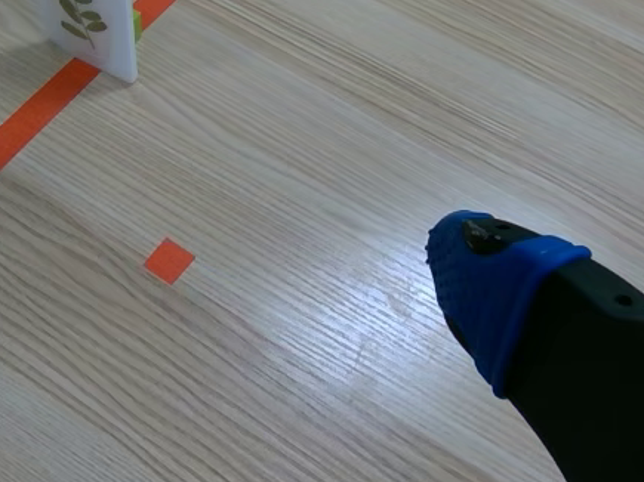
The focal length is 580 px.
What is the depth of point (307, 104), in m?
0.367
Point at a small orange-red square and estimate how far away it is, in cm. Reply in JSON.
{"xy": [169, 262], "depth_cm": 30.8}
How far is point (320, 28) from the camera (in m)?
0.397
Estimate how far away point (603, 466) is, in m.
0.075
